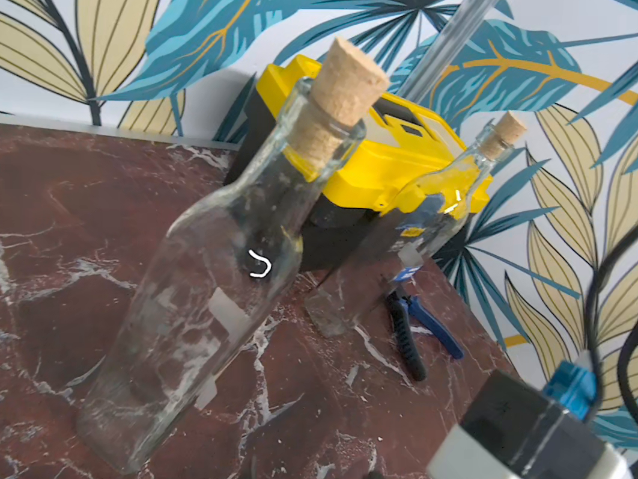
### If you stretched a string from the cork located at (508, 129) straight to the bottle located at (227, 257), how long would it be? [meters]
It's about 0.270 m.

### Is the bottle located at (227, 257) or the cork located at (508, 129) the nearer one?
The bottle.

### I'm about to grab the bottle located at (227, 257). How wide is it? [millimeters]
Somewhere near 53 mm.

